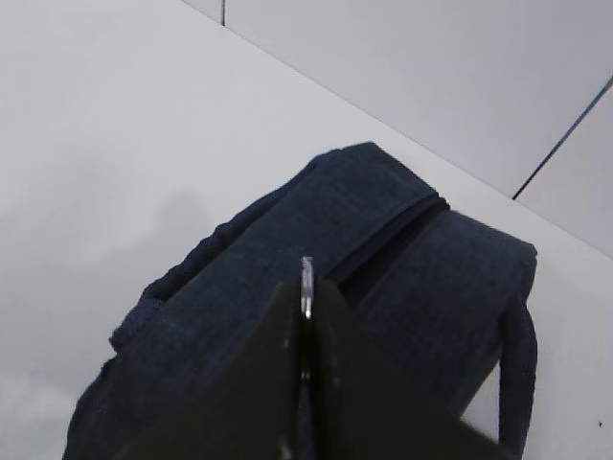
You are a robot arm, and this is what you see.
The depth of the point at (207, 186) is 45.1 cm.
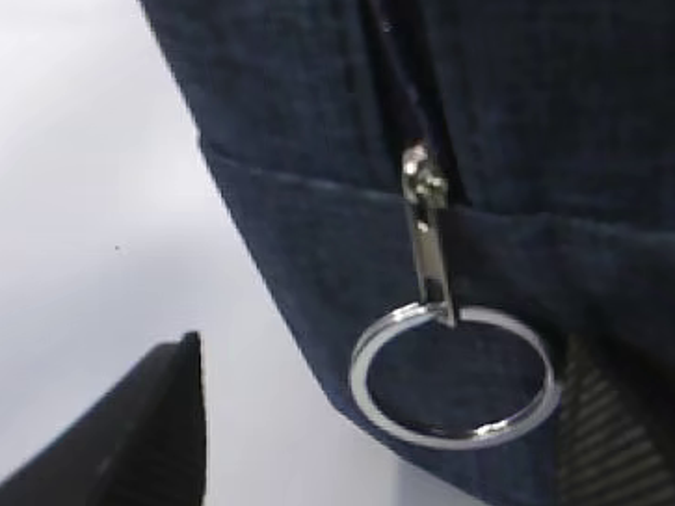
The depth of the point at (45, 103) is 35.9 cm.
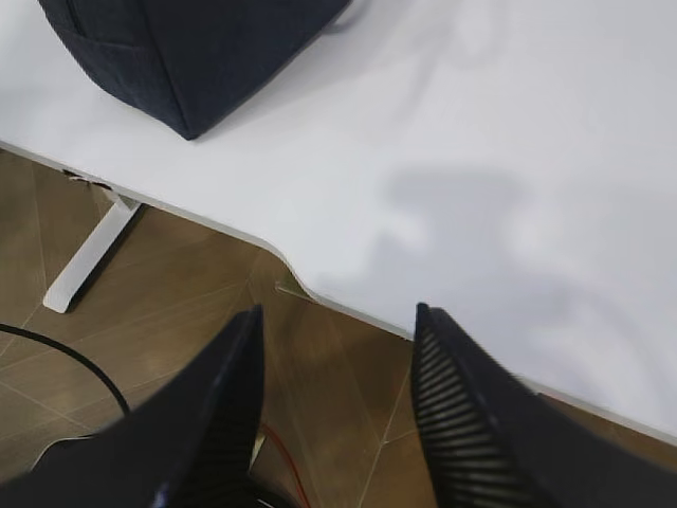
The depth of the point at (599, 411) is 32.8 cm.
